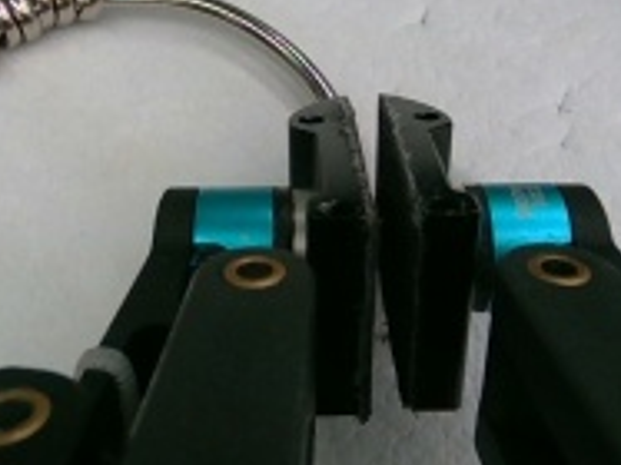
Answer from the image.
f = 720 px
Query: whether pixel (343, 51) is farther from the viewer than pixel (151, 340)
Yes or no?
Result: Yes.
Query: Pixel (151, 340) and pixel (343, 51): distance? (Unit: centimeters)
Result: 6.9 centimetres.
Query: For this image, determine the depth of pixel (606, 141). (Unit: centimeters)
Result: 11.4 centimetres.
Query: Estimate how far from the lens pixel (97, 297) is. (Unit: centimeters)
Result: 10.6 centimetres.
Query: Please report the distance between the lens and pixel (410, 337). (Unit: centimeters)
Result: 8.2 centimetres.
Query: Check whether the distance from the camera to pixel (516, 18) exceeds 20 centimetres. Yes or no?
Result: No.
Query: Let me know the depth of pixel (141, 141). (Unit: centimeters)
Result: 11.6 centimetres.
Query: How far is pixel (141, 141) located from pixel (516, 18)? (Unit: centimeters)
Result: 6.8 centimetres.
